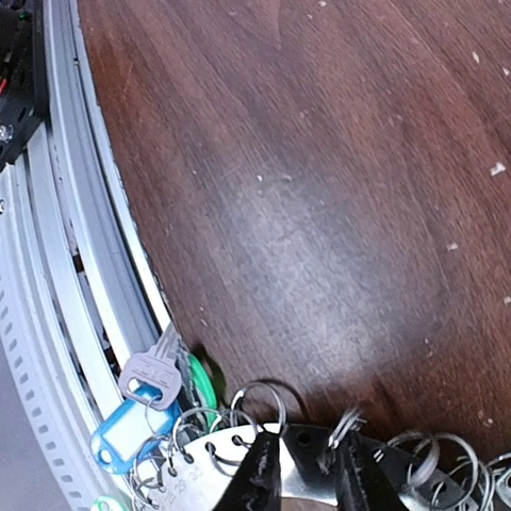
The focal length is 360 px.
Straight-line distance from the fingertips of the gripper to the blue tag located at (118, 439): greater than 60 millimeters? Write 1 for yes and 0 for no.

1

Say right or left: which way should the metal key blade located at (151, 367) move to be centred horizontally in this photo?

Right

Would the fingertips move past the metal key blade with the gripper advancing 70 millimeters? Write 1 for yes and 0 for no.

1

